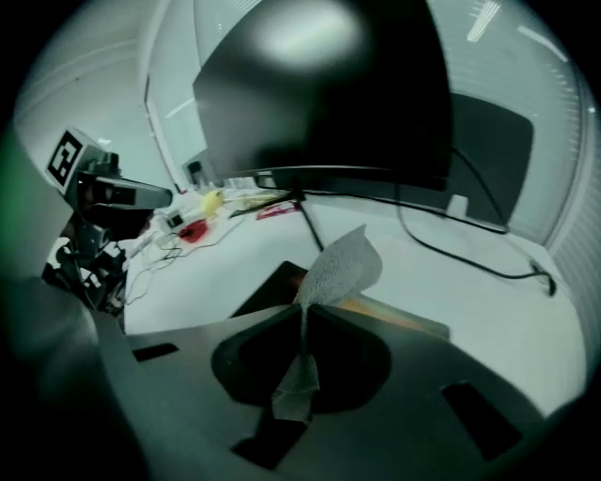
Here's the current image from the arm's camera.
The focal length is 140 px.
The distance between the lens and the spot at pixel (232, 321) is three inches.
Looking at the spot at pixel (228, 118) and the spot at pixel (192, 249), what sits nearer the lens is the spot at pixel (228, 118).
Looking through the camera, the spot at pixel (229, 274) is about nine inches away.
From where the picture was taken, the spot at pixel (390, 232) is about nine inches away.
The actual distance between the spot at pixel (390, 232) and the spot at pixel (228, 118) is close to seventeen inches.
